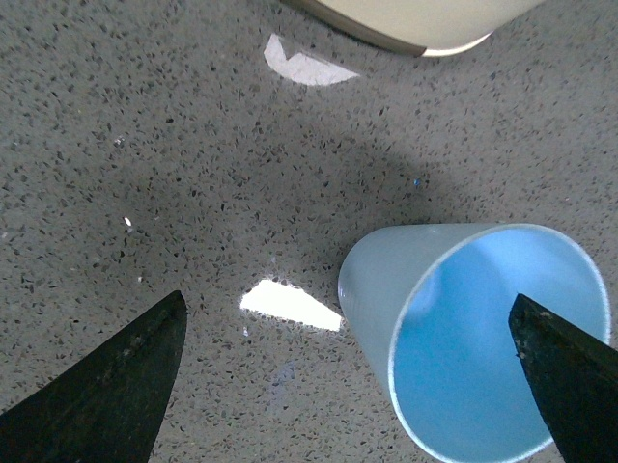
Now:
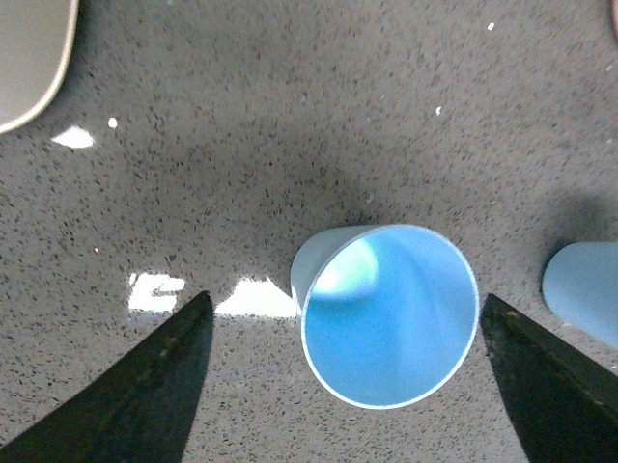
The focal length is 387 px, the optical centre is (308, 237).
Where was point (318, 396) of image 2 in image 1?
hidden
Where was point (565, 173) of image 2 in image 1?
out of view
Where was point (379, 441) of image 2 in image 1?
out of view
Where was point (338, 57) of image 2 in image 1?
out of view
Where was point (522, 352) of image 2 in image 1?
on the gripper
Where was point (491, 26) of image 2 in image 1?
out of view
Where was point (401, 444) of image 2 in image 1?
out of view
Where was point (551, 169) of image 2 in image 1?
out of view
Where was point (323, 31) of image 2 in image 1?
out of view
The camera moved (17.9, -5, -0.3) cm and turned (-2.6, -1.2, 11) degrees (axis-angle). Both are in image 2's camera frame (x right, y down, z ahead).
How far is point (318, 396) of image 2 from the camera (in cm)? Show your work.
In image 1: hidden, so can't triangulate
Depth by eye ≈ 23.3 cm
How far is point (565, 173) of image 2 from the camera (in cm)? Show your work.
In image 1: out of view, so can't triangulate
Depth by eye ≈ 26.4 cm
